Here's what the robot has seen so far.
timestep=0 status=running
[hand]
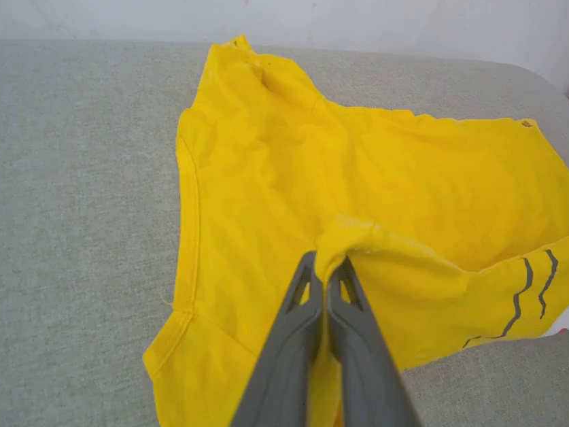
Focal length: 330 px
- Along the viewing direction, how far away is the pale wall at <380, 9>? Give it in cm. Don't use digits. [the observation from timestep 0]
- fifty-six centimetres
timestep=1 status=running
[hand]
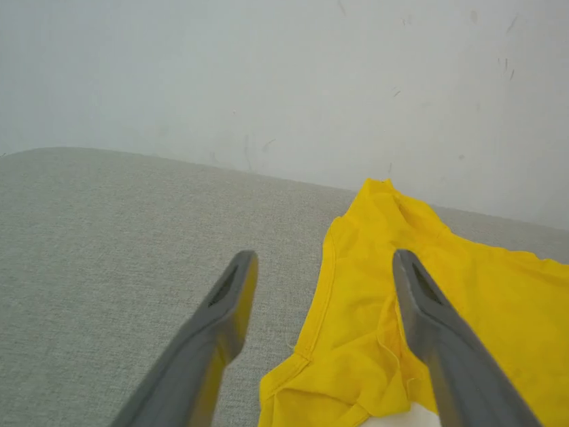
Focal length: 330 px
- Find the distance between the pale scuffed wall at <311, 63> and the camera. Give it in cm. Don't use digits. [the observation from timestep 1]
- fifty-three centimetres
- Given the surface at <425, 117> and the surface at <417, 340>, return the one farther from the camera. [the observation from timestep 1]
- the surface at <425, 117>
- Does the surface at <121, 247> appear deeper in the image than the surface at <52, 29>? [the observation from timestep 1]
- no
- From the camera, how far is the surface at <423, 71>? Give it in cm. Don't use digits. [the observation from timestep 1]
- fifty-two centimetres
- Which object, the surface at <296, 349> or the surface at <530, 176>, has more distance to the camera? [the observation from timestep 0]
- the surface at <530, 176>
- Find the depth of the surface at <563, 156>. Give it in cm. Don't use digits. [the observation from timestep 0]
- thirty-nine centimetres
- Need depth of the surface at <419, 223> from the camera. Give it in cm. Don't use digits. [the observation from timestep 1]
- thirty-five centimetres
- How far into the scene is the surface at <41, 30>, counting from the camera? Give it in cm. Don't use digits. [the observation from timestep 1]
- fifty-six centimetres
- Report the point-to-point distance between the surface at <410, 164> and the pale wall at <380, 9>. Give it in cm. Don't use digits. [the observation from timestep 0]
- forty centimetres
